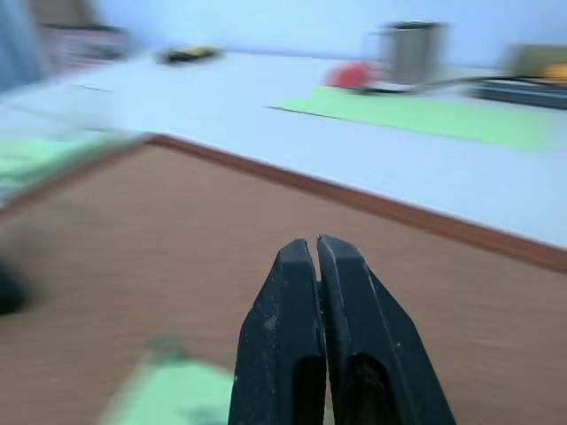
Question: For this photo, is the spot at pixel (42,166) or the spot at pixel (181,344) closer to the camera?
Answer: The spot at pixel (181,344)

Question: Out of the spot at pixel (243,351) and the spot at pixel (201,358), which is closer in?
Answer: The spot at pixel (243,351)

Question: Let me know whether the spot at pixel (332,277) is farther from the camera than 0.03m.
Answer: Yes

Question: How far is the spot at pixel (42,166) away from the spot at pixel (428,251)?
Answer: 0.352m

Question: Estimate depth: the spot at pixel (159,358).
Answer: 0.158m

